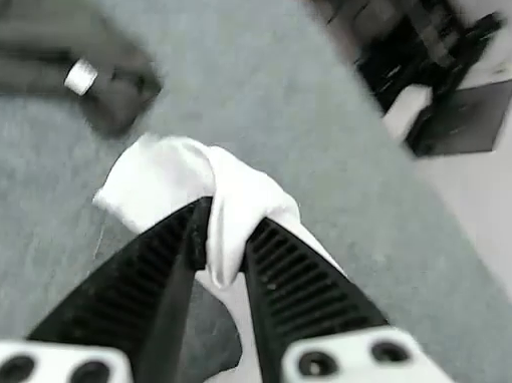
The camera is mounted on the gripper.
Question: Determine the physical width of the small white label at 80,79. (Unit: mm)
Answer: 17 mm.

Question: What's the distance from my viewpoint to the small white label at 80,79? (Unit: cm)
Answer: 31.4 cm.

